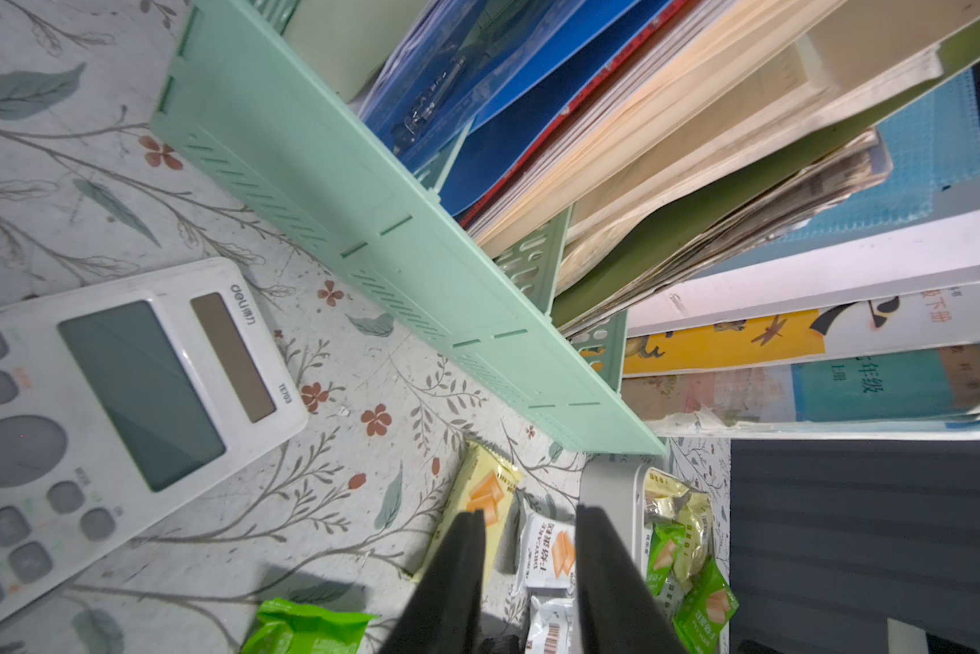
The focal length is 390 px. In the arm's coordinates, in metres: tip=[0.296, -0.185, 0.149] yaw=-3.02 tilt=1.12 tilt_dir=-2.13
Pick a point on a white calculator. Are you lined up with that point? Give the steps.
White calculator: at (137, 389)
Where the gripper would land if lowered straight down: (286, 489)
Gap right in the image ≈ -0.058 m
Gap up in the image ≈ 0.034 m
Image right, in the arm's axes = (cos(yaw), sin(yaw)) = (cos(-3.02), sin(-3.02)) = (-0.993, -0.121)
Image up, in the arm's axes = (-sin(yaw), cos(yaw)) = (0.121, -0.993)
Move = gap right × image right + gap up × image up = -0.058 × (-0.993, -0.121) + 0.034 × (0.121, -0.993) = (0.062, -0.027) m
New position = tip + move = (0.296, -0.185) + (0.062, -0.027) = (0.358, -0.212) m
Distance to move = √(0.062² + (-0.027)²) = 0.068 m
Lined up (within 0.02 m)? 0.068 ≥ 0.02, so no
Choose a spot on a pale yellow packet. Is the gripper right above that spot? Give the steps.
Pale yellow packet: at (485, 485)
Where the gripper would land if lowered straight down: (286, 489)
Gap right in the image ≈ 0.110 m
Gap up in the image ≈ -0.006 m
Image right, in the arm's axes = (cos(yaw), sin(yaw)) = (cos(-3.02), sin(-3.02)) = (-0.993, -0.121)
Image up, in the arm's axes = (-sin(yaw), cos(yaw)) = (0.121, -0.993)
Move = gap right × image right + gap up × image up = 0.110 × (-0.993, -0.121) + (-0.006) × (0.121, -0.993) = (-0.110, -0.007) m
New position = tip + move = (0.296, -0.185) + (-0.110, -0.007) = (0.186, -0.192) m
Distance to move = √((-0.110)² + (-0.007)²) = 0.110 m
Lined up (within 0.02 m)? 0.110 ≥ 0.02, so no
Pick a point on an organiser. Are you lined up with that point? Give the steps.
Organiser: at (248, 112)
Where the gripper would land if lowered straight down: (286, 489)
Gap right in the image ≈ -0.056 m
Gap up in the image ≈ 0.123 m
Image right, in the arm's axes = (cos(yaw), sin(yaw)) = (cos(-3.02), sin(-3.02)) = (-0.993, -0.121)
Image up, in the arm's axes = (-sin(yaw), cos(yaw)) = (0.121, -0.993)
Move = gap right × image right + gap up × image up = -0.056 × (-0.993, -0.121) + 0.123 × (0.121, -0.993) = (0.070, -0.115) m
New position = tip + move = (0.296, -0.185) + (0.070, -0.115) = (0.366, -0.300) m
Distance to move = √(0.070² + (-0.115)²) = 0.135 m
Lined up (within 0.02 m)? 0.135 ≥ 0.02, so no
